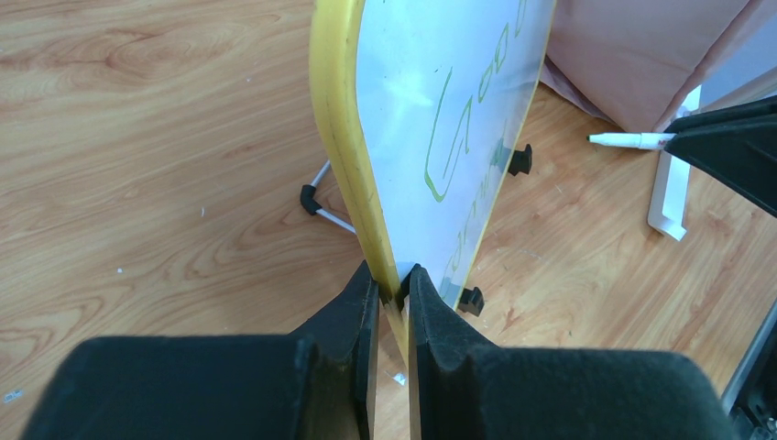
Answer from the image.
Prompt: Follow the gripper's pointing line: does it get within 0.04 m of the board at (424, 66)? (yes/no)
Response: no

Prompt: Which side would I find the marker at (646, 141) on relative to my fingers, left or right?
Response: Right, judging by the image.

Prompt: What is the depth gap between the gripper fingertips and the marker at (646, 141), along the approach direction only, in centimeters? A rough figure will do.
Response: 12 cm.

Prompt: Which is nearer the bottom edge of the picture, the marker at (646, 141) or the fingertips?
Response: The fingertips are nearer the bottom of the picture than the marker at (646, 141).

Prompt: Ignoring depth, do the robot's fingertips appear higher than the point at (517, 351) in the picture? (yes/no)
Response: Yes.

